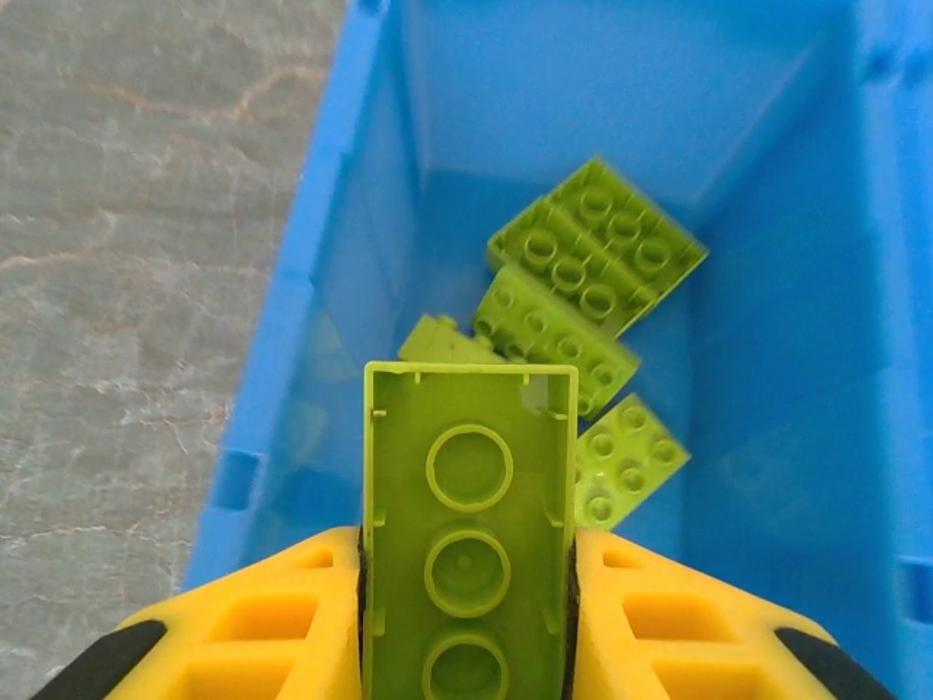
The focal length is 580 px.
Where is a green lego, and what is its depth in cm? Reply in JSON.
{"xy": [468, 487], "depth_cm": 9.1}
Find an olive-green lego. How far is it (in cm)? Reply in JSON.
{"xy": [543, 241], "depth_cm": 23.8}
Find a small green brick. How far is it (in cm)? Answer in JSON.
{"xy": [627, 455], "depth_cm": 21.0}
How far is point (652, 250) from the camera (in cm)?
23.5
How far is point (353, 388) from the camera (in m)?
0.19
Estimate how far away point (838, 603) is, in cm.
13.0
